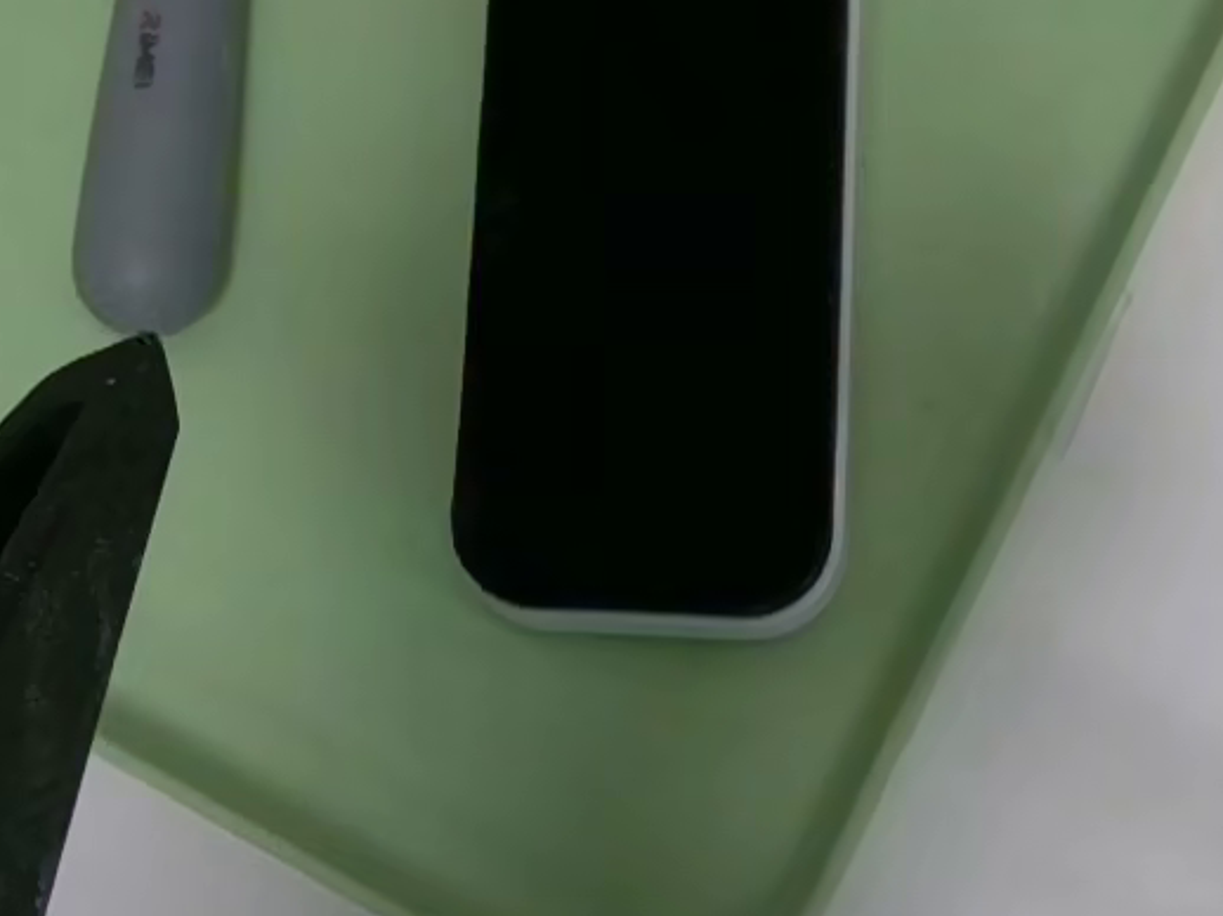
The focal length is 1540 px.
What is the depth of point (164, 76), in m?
0.248
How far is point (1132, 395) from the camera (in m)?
0.245
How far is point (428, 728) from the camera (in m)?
0.249
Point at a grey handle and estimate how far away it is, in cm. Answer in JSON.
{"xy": [159, 187], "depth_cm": 24.6}
